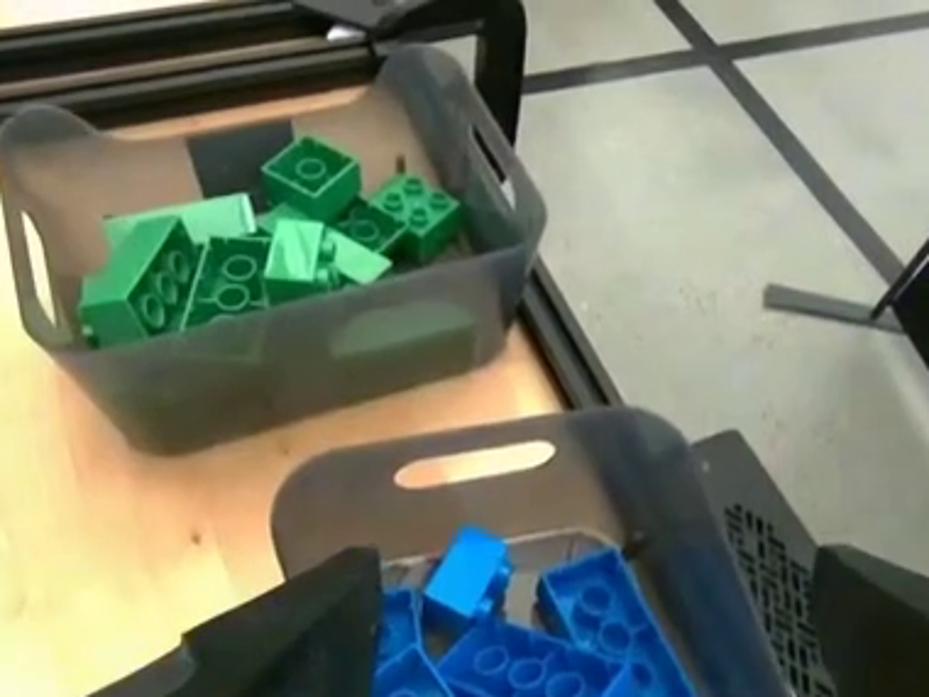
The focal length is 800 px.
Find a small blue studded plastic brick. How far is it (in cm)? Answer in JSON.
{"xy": [468, 583], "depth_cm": 28.4}
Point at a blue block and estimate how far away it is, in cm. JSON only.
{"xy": [551, 695], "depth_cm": 25.6}
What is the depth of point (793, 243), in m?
1.69
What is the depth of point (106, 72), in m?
0.45
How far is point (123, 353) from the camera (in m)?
0.27
